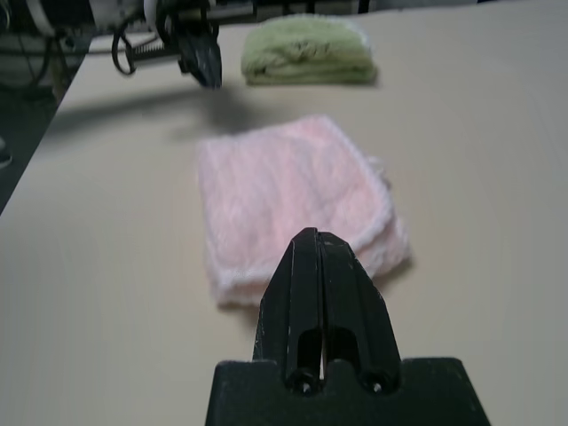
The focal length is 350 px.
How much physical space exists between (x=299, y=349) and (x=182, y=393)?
4.53 inches

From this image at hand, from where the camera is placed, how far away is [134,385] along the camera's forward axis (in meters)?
0.165

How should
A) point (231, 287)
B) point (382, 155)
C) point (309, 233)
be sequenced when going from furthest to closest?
1. point (382, 155)
2. point (231, 287)
3. point (309, 233)

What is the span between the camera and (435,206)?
0.265 m

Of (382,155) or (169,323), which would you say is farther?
(382,155)

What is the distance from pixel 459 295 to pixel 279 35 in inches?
14.64

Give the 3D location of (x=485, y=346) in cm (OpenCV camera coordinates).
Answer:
(10.9, 7.0, 18.4)

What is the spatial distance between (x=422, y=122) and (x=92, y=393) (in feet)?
1.174

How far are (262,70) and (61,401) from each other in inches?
14.81

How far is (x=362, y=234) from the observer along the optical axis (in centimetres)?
19.4

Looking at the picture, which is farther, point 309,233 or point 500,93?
point 500,93

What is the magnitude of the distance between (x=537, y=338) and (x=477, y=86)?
354 millimetres

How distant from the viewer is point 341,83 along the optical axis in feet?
1.410

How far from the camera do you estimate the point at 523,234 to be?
0.246m

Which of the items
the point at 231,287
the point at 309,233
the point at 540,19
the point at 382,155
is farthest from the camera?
the point at 540,19

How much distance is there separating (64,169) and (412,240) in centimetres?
27.9

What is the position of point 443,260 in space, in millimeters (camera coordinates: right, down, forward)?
(106, 30, 226)

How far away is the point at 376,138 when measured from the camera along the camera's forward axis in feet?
1.101

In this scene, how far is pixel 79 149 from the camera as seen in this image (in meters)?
0.311

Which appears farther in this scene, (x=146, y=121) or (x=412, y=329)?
(x=146, y=121)

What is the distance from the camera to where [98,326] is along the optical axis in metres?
0.187

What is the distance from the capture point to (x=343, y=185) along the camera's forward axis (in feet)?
0.730

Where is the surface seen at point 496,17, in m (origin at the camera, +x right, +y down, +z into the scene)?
(0.430, -0.389, 0.689)
